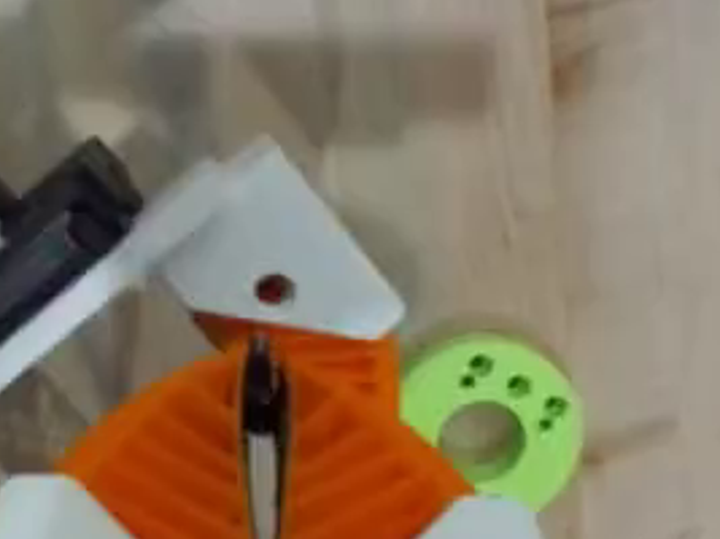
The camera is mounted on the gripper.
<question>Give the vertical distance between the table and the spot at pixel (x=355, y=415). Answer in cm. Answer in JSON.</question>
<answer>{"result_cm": 27.0}</answer>
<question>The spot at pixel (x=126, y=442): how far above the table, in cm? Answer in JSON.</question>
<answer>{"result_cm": 27.8}</answer>
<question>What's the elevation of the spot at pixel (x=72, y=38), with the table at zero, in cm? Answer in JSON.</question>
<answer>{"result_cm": 0.0}</answer>
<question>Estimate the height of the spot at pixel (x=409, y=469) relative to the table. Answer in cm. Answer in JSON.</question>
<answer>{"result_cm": 28.3}</answer>
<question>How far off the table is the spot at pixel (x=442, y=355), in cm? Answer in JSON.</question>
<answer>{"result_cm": 1.9}</answer>
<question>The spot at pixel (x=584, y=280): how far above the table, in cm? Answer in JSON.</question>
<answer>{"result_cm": 0.0}</answer>
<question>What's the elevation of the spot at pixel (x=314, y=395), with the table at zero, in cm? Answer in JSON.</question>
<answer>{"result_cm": 26.6}</answer>
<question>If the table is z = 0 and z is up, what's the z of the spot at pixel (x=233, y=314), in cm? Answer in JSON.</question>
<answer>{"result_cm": 18.2}</answer>
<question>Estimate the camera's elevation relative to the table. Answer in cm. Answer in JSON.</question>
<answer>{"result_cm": 41.0}</answer>
